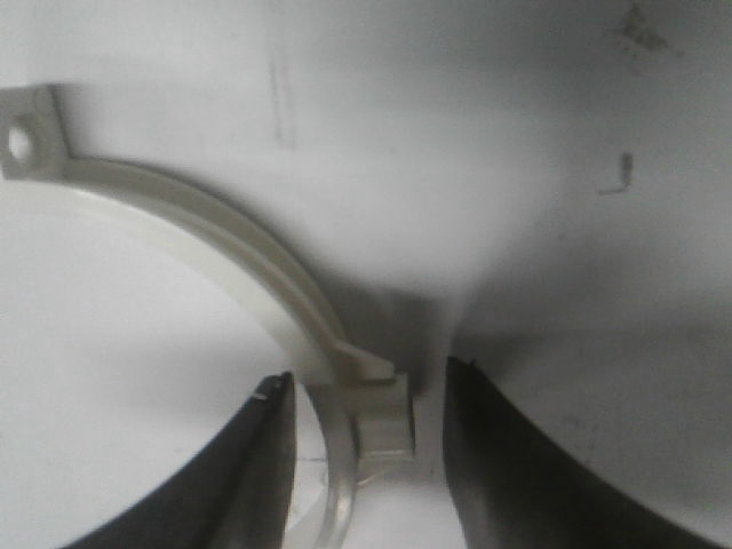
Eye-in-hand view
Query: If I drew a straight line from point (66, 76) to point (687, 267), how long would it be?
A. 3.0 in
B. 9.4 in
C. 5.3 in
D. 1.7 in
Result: C
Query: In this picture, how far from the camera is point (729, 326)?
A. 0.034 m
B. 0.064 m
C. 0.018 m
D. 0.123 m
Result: D
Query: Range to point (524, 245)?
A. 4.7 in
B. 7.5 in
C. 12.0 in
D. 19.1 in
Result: A
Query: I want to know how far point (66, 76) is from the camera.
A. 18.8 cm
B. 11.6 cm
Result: B
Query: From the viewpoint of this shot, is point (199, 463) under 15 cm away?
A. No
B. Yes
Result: B
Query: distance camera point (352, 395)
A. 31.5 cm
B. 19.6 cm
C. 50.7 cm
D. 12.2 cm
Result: D
